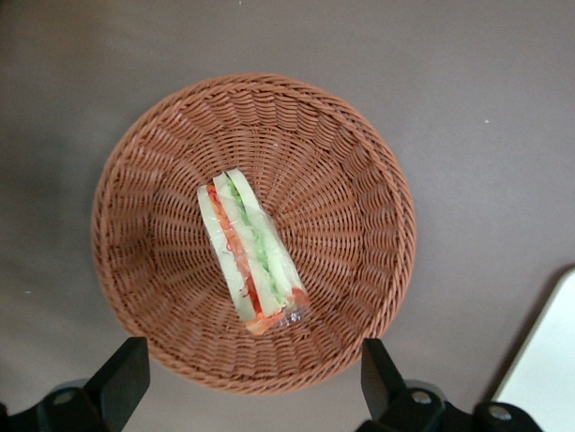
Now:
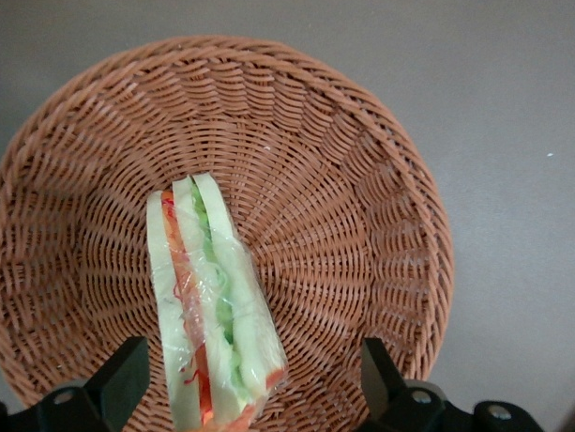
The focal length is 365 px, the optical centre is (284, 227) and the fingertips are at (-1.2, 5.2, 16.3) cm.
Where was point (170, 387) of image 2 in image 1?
[234, 299]
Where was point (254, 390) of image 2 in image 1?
[285, 294]
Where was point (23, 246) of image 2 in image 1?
[119, 235]
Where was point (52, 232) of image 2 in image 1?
[134, 224]
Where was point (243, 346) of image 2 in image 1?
[275, 272]
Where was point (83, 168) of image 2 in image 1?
[149, 176]
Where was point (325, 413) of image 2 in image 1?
[340, 329]
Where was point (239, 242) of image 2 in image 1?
[264, 212]
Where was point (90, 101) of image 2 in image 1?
[153, 130]
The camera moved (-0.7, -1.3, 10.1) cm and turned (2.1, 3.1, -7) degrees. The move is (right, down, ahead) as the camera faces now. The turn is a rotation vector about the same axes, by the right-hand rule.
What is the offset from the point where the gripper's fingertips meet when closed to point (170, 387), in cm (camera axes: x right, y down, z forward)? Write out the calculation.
Match in image 1: (234, 299)
Lens distortion: small
With the camera's turn undone = (234, 299) rotated by (-2.1, -3.1, 7) degrees = (204, 306)
Parallax in y = 306 − 387 = -81 px
Pixels from centre = 306 − 227 = 79 px
Depth = (focal length × move down − pixels from centre × move ahead) ÷ parallax = (365 × (-1.3) − 79 × 10.1) ÷ (-81) = (-474.5 − 797.9) ÷ (-81) = -1272.4 ÷ (-81) = 15.7 cm
Right of the camera = (x − centre x) × depth ÷ focal length = (170 − 284) × 15.7 ÷ 365 = -4.9 cm
Down from the camera = (y − centre y) × depth ÷ focal length = (387 − 227) × 15.7 ÷ 365 = 6.9 cm
Offset = (right, down, depth) − fingertips = (-4.9, 6.9, 15.7) − (-1.2, 5.2, 16.3) = (-3.7, 1.7, -0.6) cm
Between the fingers? maybe
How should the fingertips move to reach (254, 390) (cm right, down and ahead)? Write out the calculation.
Match in image 1: (285, 294)
Lens distortion: small
With the camera's turn undone = (285, 294) rotated by (-2.1, -3.1, 7) degrees = (256, 306)
Parallax in y = 306 − 390 = -84 px
Pixels from centre = 306 − 227 = 79 px
Depth = (focal length × move down − pixels from centre × move ahead) ÷ parallax = (365 × (-1.3) − 79 × 10.1) ÷ (-84) = (-474.5 − 797.9) ÷ (-84) = -1272.4 ÷ (-84) = 15.1 cm
Right of the camera = (x − centre x) × depth ÷ focal length = (254 − 284) × 15.1 ÷ 365 = -1.2 cm
Down from the camera = (y − centre y) × depth ÷ focal length = (390 − 227) × 15.1 ÷ 365 = 6.7 cm
Offset = (right, down, depth) − fingertips = (-1.2, 6.7, 15.1) − (-1.2, 5.2, 16.3) = (0.0, 1.5, -1.2) cm
Between the fingers? maybe
